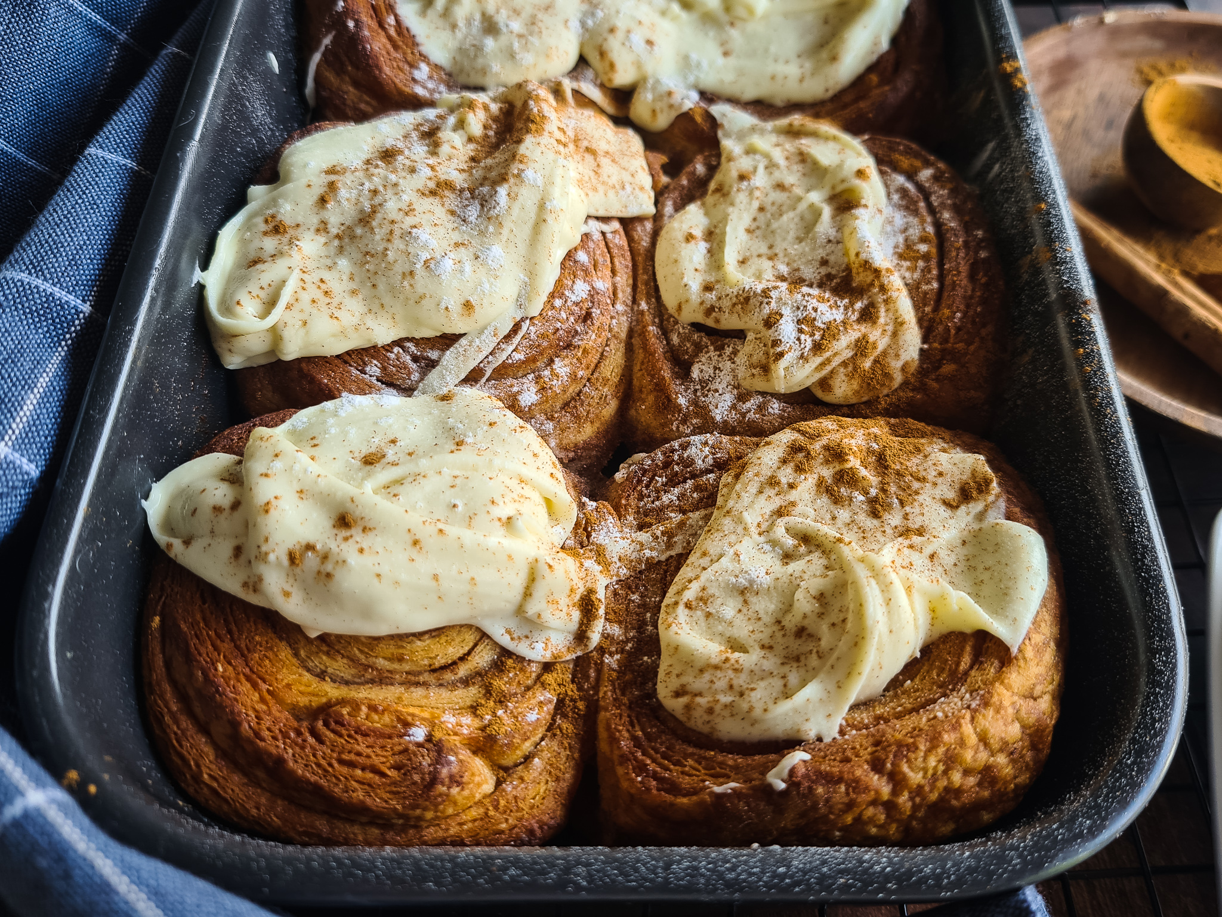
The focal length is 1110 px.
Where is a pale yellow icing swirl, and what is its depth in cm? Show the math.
Position in the image: (391, 525)
Edges: (153, 491), (596, 573)
Size in the image = √((596 - 153)² + (573 - 491)²) = 451 px
True size ≈ 9.3 cm
Depth = focal length × true size / size in the image = 1110 × 9.3 / 451 = 22.9 cm
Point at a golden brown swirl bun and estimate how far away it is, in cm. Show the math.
Position in the image: (880, 745)
Edges: (605, 679), (1052, 723)
Size in the image = √((1052 - 605)² + (723 - 679)²) = 449 px
True size ≈ 9.1 cm
Depth = focal length × true size / size in the image = 1110 × 9.1 / 449 = 22.5 cm
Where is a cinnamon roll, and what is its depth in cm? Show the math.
Position in the image: (829, 641)
Edges: (598, 751), (1049, 534)
Size in the image = √((1049 - 598)² + (751 - 534)²) = 500 px
True size ≈ 10.3 cm
Depth = focal length × true size / size in the image = 1110 × 10.3 / 500 = 22.9 cm
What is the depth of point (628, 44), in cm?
31.7
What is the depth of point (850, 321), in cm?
27.2
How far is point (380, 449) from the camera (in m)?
0.240
